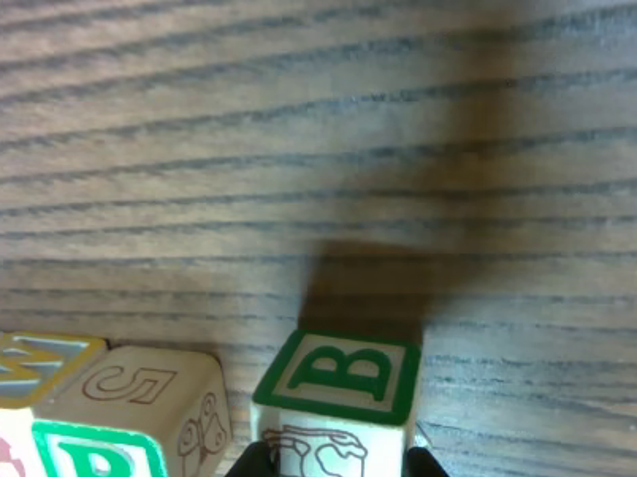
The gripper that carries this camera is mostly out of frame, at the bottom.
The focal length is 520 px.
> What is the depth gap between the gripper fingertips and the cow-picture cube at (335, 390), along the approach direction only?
0.008 m
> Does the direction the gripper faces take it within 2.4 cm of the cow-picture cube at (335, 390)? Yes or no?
yes
